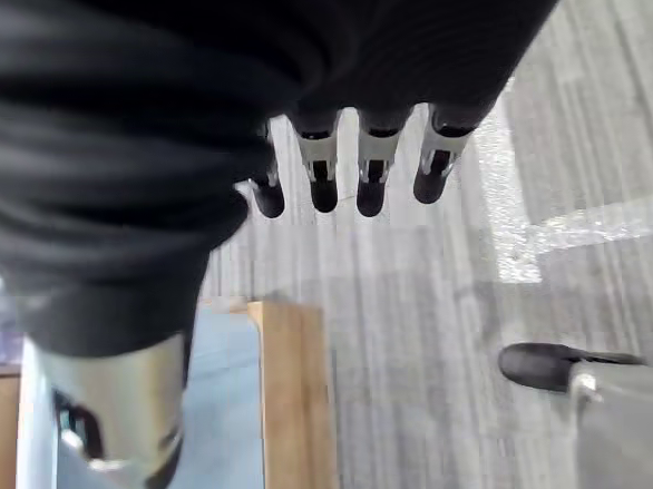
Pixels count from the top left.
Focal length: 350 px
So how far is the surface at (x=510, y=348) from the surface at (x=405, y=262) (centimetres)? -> 24.7 cm.
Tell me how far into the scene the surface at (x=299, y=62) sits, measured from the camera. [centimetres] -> 6.2 cm.
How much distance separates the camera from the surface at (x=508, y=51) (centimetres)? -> 7.8 cm.
